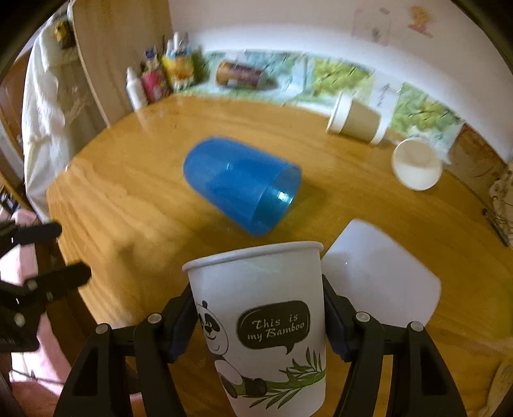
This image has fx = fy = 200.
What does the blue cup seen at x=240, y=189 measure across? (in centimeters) approx. 6.2 centimetres
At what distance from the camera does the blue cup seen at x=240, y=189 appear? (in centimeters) approx. 14.6 centimetres
